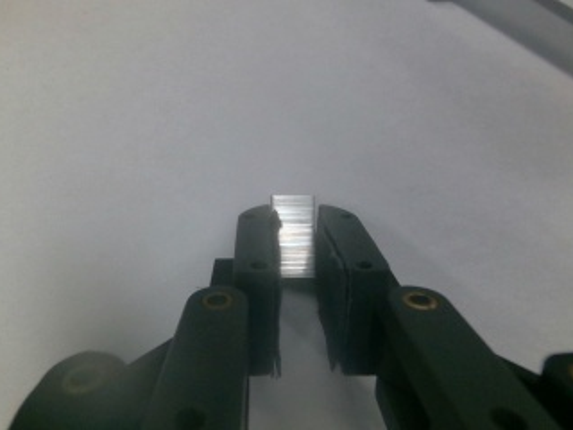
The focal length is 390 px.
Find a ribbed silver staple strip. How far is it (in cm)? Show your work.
Location: (294, 206)
Endpoints: (292, 196), (292, 276)
Size in pixels = 276 − 196 = 80 px
Actual size ≈ 2.0 cm
Depth = focal length × actual size / size in pixels = 390 × 2.0 / 80 = 9.8 cm
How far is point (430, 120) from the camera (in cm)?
12.9
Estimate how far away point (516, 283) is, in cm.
10.8
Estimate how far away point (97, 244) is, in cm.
12.0
